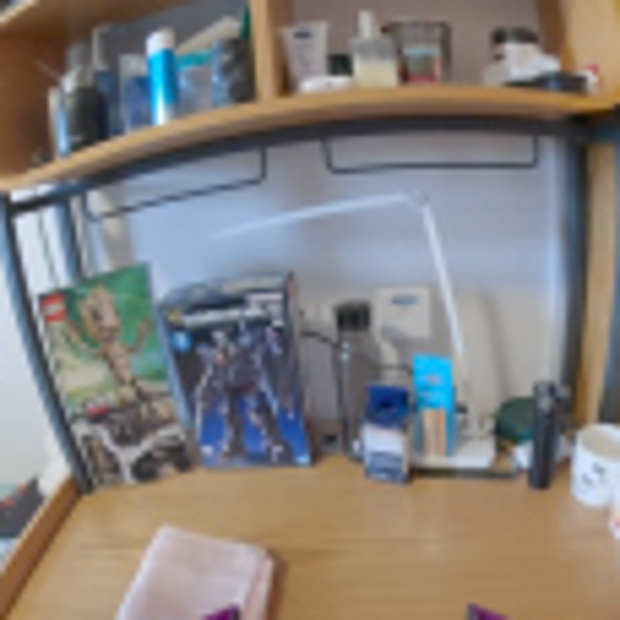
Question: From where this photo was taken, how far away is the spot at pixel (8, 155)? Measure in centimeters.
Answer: Roughly 59.0 cm.

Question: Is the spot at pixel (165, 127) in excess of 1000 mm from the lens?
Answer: no

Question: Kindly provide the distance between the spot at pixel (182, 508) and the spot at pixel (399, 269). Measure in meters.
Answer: Roughly 0.538 m.

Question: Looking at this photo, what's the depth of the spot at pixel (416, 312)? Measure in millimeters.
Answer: The spot at pixel (416, 312) sits about 790 mm away.

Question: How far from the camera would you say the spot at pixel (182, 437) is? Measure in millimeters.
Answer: 775 mm or so.

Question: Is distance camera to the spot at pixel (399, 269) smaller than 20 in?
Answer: no

